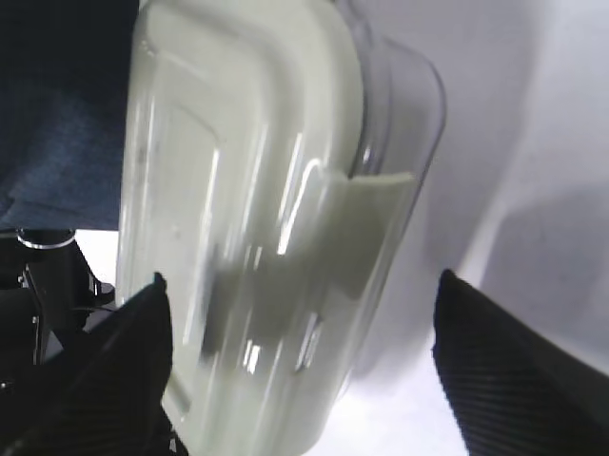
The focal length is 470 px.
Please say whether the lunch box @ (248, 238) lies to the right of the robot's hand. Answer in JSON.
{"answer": false}
